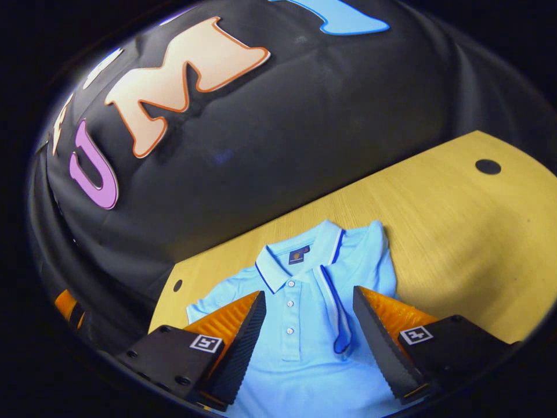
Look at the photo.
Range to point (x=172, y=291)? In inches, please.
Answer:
Approximately 17.6 in
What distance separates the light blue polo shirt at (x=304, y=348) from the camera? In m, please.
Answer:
Approximately 0.162 m
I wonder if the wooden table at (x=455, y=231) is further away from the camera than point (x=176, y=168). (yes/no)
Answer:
No
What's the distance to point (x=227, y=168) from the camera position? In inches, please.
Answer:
Approximately 14.0 in
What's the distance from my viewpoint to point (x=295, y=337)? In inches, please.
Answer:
Approximately 7.2 in
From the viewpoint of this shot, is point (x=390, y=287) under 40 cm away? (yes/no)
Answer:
Yes
